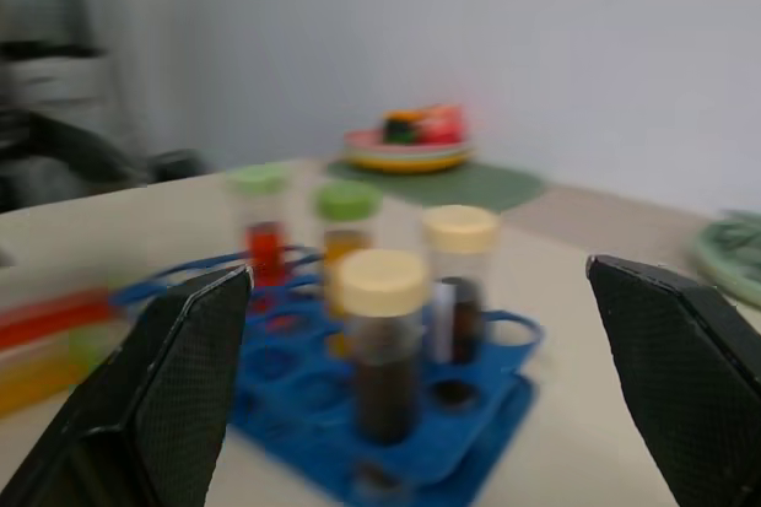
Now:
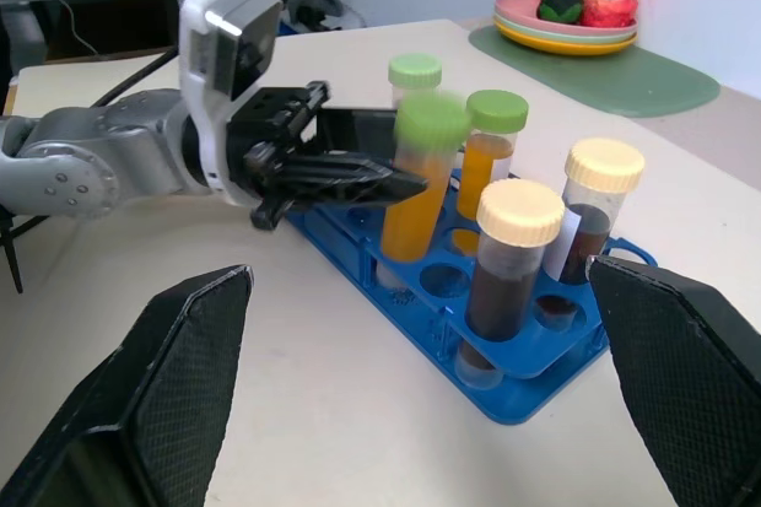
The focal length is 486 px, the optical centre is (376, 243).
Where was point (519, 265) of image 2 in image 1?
[396, 343]
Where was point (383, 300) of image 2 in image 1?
[259, 433]
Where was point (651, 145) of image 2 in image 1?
[505, 234]
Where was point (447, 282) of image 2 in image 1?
[324, 394]
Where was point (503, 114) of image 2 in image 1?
[351, 200]
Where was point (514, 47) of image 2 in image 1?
[366, 173]
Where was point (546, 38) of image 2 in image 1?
[393, 160]
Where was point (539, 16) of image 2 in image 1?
[384, 143]
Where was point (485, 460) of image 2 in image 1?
out of view
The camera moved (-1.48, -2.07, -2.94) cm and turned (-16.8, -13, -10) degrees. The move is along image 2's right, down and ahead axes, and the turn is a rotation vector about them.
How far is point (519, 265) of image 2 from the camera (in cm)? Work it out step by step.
Match in image 1: (396, 343)
Lens distortion: small
Corrected for the turn = (396, 343) rotated by (16.8, 13, 10) degrees = (503, 212)
Disparity in y = 212 - 265 = -53 px
Pixels from centre = 212 - 243 = -31 px
Depth = (focal length * move down - pixels from centre * move ahead) / disparity = (486 * (-2.07) - (-31) * (-2.94)) / (-53) = (-1006.02 - 91.14) / (-53) = -1097.16 / (-53) = 20.7 cm
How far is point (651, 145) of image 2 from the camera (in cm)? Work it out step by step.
Match in image 1: (505, 234)
Lens distortion: small
Corrected for the turn = (505, 234) rotated by (16.8, 13, 10) degrees = (656, 116)
Disparity in y = 116 - 145 = -29 px
Pixels from centre = 116 - 243 = -127 px
Depth = (focal length * move down - pixels from centre * move ahead) / disparity = (486 * (-2.07) - (-127) * (-2.94)) / (-29) = (-1006.02 - 373.38) / (-29) = -1379.4 / (-29) = 47.6 cm
